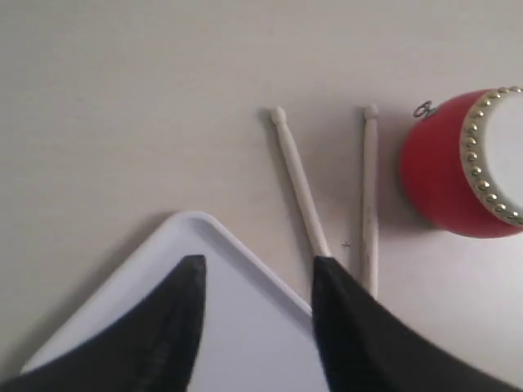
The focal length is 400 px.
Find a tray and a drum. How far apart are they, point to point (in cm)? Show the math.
Tray: at (257, 346), depth ≈ 34.8 cm
Drum: at (462, 154), depth ≈ 32.8 cm
Offset across the image ≈ 23.3 cm
Depth offset = 34.8 - 32.8 = 2.0 cm
Straight-line distance = √(offset across the image² + depth offset²) = √(23.3² + 2.0²) = 23.4 cm
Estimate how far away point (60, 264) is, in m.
0.317
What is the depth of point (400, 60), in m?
0.446
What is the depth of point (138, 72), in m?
0.361
